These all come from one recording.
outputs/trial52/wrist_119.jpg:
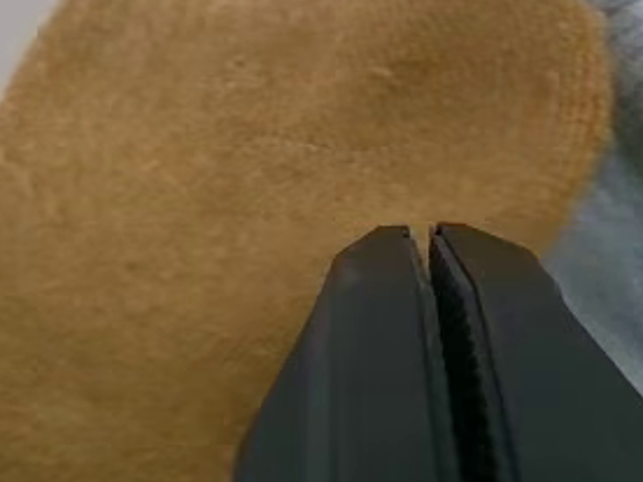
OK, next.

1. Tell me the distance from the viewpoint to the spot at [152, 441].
~103 mm.
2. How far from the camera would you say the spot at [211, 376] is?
~106 mm.
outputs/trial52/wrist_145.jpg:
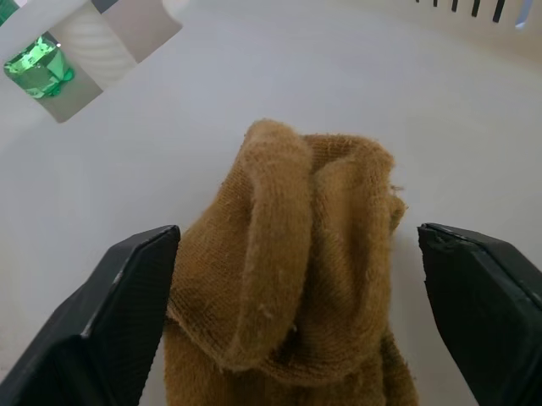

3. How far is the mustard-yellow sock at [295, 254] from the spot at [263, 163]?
~25 mm.
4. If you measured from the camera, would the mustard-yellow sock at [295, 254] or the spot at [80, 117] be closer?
The mustard-yellow sock at [295, 254].
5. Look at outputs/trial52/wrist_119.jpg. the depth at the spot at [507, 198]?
~105 mm.
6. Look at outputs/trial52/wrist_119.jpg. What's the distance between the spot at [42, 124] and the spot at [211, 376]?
~48 mm.
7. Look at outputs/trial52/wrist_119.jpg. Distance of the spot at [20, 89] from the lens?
~133 mm.
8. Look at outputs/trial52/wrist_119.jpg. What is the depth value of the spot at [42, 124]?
~130 mm.
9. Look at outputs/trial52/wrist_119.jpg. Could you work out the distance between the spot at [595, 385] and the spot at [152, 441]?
~53 mm.
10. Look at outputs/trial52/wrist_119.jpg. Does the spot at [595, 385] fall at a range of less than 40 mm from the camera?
No.
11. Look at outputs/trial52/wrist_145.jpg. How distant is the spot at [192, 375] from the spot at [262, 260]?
~42 mm.
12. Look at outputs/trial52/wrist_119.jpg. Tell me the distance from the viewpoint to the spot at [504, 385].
~67 mm.
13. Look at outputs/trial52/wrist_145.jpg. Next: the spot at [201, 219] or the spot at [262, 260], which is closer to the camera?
The spot at [262, 260].
